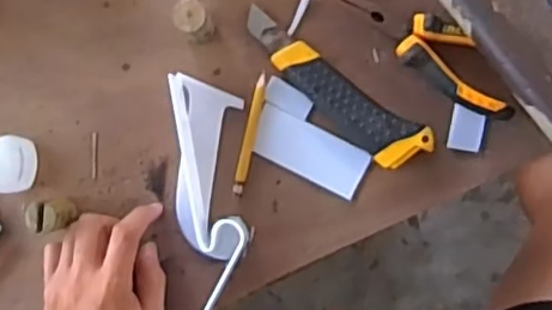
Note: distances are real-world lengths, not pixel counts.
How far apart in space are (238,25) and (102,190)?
17.2 cm

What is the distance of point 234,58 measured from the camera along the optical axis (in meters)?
0.557

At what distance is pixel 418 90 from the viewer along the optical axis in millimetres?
549

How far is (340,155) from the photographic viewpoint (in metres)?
0.551

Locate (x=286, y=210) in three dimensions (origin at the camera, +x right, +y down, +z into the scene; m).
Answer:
(0.008, 0.043, 0.555)

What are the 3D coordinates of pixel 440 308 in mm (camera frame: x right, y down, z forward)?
(295, 279, 1304)

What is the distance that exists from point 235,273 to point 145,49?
193 millimetres

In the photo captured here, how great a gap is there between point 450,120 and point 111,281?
0.281m

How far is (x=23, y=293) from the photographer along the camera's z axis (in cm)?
55.5

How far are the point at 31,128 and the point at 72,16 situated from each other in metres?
0.097

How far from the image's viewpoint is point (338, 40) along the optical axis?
556mm

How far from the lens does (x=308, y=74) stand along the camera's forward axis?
1.764ft

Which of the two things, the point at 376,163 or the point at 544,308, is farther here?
the point at 544,308

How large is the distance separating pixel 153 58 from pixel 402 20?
0.634ft

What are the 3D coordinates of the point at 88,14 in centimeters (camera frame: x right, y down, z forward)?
(-15.1, -11.3, 55.5)

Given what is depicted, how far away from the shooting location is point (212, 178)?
554mm

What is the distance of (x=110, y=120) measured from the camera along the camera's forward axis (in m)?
0.559

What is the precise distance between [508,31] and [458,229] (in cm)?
84.0

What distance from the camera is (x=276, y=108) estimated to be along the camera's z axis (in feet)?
1.808

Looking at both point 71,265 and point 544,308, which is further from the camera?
point 544,308
